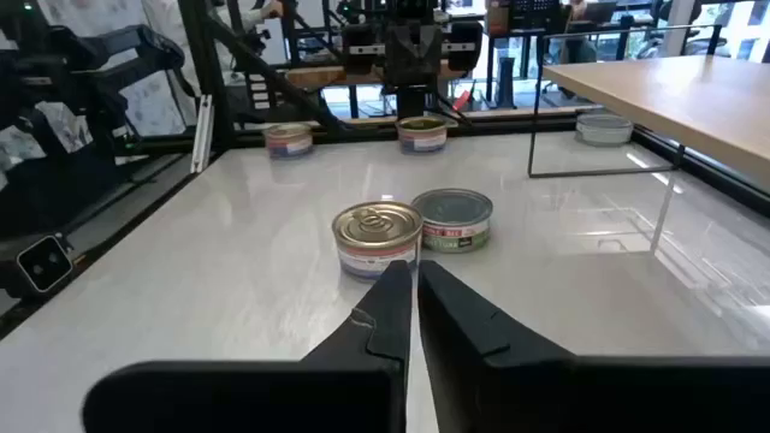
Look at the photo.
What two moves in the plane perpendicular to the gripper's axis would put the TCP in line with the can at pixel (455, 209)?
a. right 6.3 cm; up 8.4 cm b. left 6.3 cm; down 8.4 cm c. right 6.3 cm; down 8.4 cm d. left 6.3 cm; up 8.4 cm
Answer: c. right 6.3 cm; down 8.4 cm
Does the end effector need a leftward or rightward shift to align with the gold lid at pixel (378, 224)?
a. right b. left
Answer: b. left
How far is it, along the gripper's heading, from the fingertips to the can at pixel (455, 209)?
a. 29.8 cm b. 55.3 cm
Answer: a. 29.8 cm
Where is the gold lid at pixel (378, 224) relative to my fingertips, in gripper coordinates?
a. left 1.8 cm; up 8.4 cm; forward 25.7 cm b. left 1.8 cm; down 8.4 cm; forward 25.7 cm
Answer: b. left 1.8 cm; down 8.4 cm; forward 25.7 cm
